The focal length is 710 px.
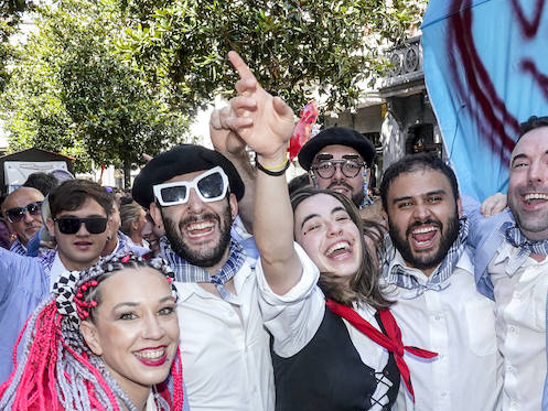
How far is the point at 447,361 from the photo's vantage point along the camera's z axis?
2.66 m

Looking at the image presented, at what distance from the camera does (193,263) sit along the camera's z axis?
2.80 meters

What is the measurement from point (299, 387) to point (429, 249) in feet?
2.50

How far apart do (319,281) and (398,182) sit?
58 cm

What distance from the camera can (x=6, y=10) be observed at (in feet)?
31.5

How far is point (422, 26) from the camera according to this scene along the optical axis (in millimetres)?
2946

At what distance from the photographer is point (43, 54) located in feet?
95.2

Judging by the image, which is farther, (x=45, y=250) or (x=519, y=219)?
(x=45, y=250)

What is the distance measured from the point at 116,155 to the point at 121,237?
23.9 m

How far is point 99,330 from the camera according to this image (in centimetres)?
205

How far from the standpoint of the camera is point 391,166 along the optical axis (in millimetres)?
3102

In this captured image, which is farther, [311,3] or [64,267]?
[311,3]

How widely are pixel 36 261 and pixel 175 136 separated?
27.0 metres

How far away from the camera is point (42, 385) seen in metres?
2.01

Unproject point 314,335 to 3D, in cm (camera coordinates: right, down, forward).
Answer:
(16, 48, 256)

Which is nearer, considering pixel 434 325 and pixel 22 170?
pixel 434 325

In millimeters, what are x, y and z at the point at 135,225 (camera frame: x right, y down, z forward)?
(-1048, 175, 5698)

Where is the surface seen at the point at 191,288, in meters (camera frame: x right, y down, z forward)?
(-0.30, 0.32, 2.71)

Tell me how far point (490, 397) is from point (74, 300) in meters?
1.58

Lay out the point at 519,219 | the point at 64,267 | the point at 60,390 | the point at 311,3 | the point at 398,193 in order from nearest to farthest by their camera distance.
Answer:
the point at 60,390, the point at 519,219, the point at 398,193, the point at 64,267, the point at 311,3

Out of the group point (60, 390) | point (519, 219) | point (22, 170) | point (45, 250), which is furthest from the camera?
point (22, 170)

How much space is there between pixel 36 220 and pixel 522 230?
5606 millimetres

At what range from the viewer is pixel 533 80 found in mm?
2645
